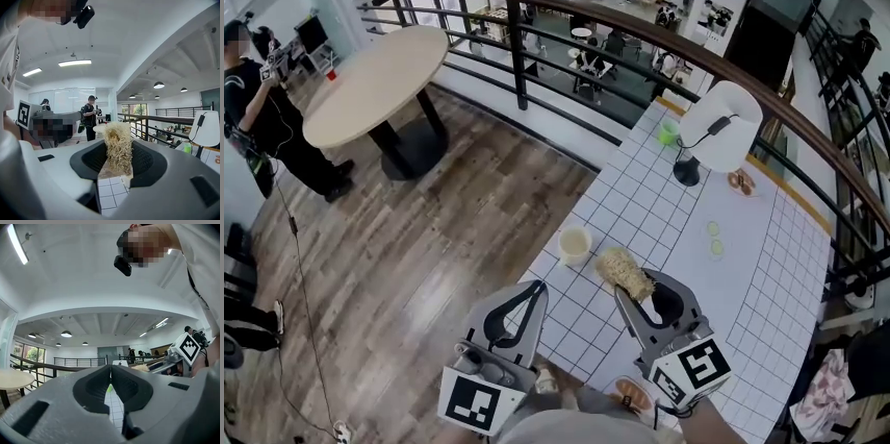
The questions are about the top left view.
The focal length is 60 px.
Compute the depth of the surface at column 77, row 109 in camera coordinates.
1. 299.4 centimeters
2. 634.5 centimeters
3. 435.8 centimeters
1
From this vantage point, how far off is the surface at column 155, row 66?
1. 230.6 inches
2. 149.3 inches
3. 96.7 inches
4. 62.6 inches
3
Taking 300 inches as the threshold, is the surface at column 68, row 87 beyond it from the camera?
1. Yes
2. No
2
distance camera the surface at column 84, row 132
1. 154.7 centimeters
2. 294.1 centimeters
2
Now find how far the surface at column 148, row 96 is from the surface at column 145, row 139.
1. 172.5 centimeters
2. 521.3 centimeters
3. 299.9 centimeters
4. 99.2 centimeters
2
